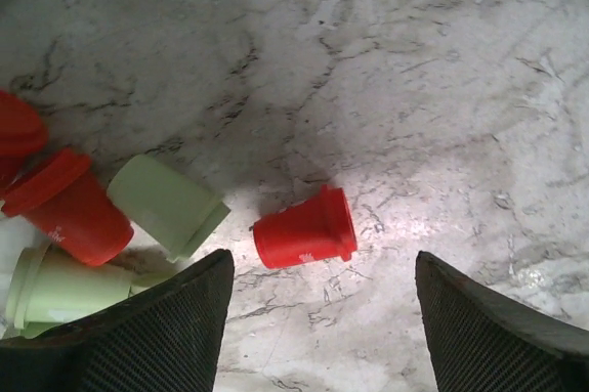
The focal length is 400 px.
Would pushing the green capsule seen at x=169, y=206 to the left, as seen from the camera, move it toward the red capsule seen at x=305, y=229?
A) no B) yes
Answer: A
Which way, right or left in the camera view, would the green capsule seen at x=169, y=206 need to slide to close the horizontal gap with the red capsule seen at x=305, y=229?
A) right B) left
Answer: A
